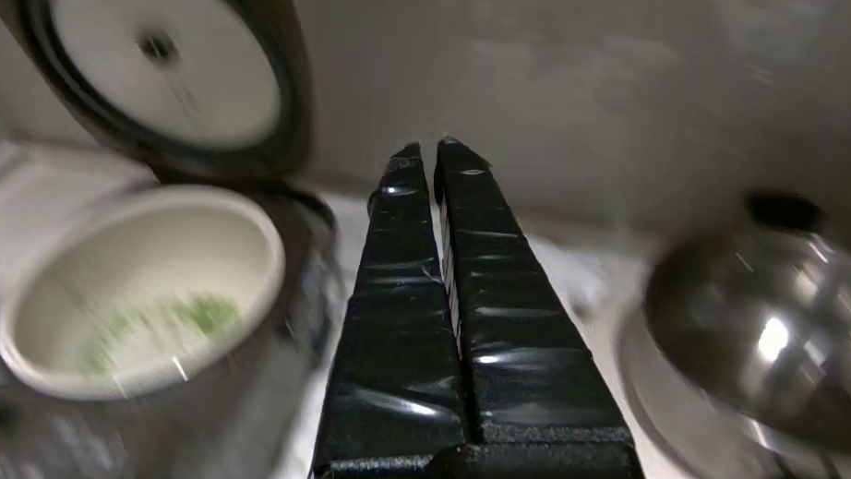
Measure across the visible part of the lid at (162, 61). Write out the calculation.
Actual size ≈ 23.6 cm
Opposite edges: (27, 0), (294, 122)
Size in pixels = sqrt((294 - 27)^2 + (122 - 0)^2) = 294 px
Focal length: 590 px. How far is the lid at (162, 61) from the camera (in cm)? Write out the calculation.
Distance = focal length * actual size / size in pixels = 590 * 23.6 / 294 = 47.4 cm
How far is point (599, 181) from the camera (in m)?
0.671
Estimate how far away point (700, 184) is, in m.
0.629
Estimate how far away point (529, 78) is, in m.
0.624
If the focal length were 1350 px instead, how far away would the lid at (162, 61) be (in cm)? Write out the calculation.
Distance = focal length * actual size / size in pixels = 1350 * 23.6 / 294 = 108.4 cm
